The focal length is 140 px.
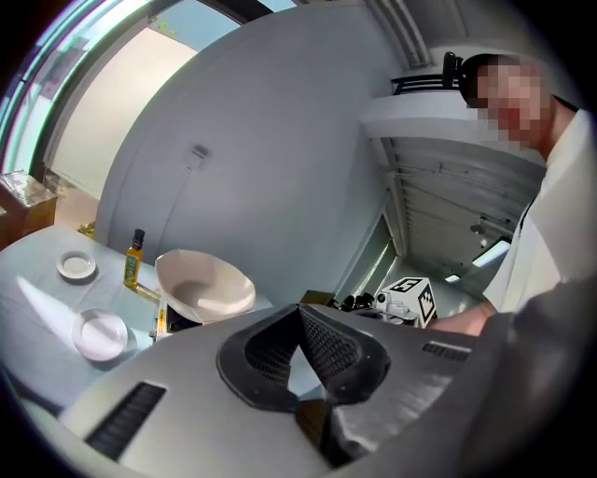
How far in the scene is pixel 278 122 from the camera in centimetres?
71.6

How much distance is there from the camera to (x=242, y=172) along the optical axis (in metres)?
0.708

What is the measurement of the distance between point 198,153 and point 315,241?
106.2cm

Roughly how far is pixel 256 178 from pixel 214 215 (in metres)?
0.321

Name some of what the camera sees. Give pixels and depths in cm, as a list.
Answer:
- pan [203,284]: 43.6 cm

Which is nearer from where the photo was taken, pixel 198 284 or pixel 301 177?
pixel 198 284

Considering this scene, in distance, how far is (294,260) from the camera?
1173 mm

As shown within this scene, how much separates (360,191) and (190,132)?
5.130 ft

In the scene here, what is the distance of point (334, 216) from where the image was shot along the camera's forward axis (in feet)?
4.287

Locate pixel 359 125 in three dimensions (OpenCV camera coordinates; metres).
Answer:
(0.612, -1.140, 1.129)

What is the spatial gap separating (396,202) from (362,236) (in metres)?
1.079

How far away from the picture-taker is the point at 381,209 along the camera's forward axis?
189.9 cm

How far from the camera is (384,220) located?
107.63 inches

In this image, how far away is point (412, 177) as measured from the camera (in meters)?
1.628

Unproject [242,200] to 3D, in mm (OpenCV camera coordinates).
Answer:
(-327, -221, 764)

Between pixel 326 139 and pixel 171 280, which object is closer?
pixel 171 280

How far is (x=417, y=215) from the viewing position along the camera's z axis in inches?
91.53

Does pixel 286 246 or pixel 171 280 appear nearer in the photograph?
pixel 171 280
